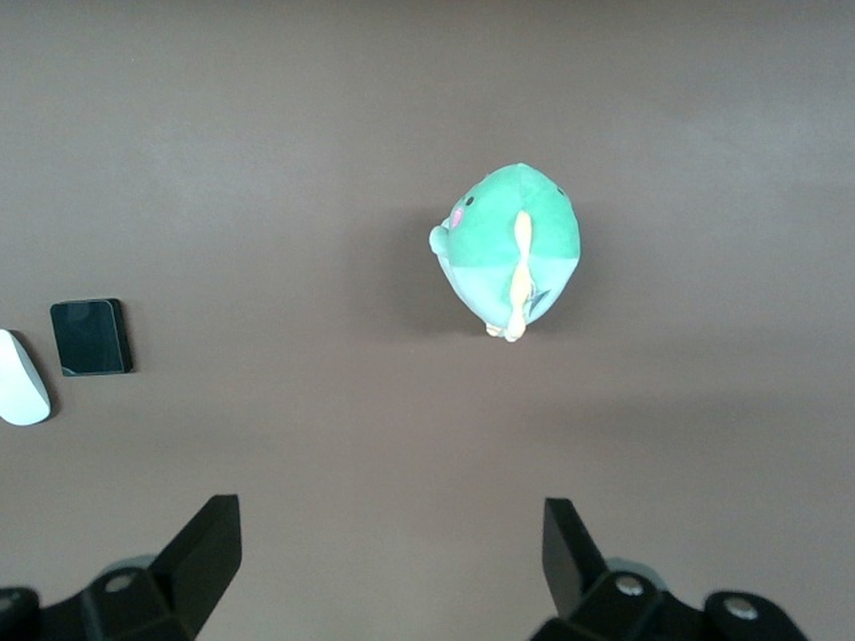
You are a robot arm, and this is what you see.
Q: In an unaltered print of this photo, which half, right or left, should you tell a friend to check for the phone at [92, 335]?
A: left
Q: Which direction, left or right, would you tug the mouse at [20, 381] to get it farther from the middle of the image?
A: left
